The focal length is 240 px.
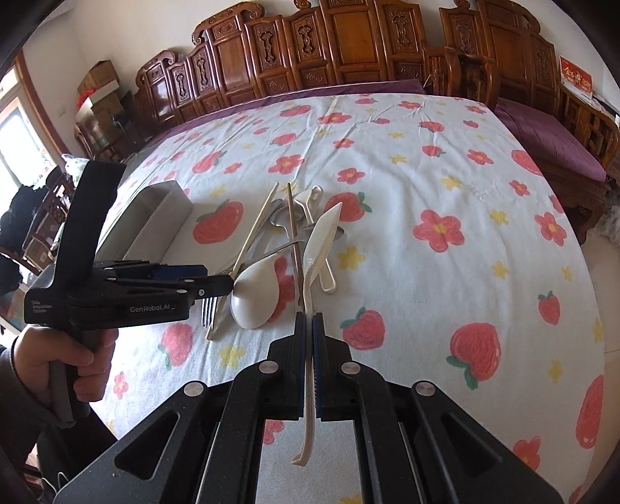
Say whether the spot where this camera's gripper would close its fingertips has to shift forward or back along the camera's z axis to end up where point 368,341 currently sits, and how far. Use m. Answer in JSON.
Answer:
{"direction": "forward", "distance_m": 0.045}

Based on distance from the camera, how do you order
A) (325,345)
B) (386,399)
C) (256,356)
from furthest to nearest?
1. (256,356)
2. (325,345)
3. (386,399)

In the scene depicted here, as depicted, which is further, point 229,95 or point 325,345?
point 229,95

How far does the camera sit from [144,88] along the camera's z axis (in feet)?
3.82

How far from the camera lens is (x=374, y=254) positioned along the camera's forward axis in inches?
8.62

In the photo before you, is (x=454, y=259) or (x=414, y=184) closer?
(x=454, y=259)

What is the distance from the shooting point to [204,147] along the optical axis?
511 millimetres

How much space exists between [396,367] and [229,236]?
0.23 metres

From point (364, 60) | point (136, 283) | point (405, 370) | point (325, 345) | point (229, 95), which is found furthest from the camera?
point (229, 95)

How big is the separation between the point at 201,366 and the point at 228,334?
42 millimetres

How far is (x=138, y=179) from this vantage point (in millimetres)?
554

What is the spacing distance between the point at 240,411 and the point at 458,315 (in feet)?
0.58

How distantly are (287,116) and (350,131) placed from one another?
19.9 centimetres

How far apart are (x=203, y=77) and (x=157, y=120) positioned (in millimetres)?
610

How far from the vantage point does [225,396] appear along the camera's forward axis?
7.2 centimetres

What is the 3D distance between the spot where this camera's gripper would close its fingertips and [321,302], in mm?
75

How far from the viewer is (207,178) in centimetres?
39.4

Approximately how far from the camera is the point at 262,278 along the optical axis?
0.20 metres

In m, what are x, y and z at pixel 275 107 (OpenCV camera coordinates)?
(-0.091, -0.422, 0.554)

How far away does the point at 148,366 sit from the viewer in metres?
0.20

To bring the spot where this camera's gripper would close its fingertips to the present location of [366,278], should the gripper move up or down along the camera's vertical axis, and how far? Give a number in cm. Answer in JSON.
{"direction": "up", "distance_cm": 2.1}

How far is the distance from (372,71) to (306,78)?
1.135ft

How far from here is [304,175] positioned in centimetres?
31.9

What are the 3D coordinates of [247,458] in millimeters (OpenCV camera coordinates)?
(-15, 49, 43)

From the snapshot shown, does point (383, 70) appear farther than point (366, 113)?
Yes

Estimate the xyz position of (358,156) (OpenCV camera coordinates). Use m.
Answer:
(0.073, -0.154, 0.320)

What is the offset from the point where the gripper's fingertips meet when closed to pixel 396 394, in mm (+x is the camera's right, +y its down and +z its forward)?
(29, 9, -61)
